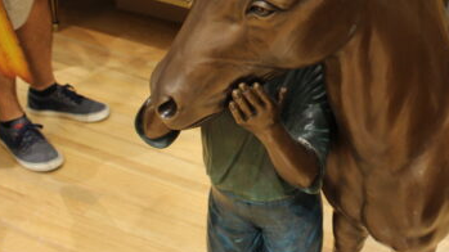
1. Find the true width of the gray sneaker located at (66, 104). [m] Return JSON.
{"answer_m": 0.10}
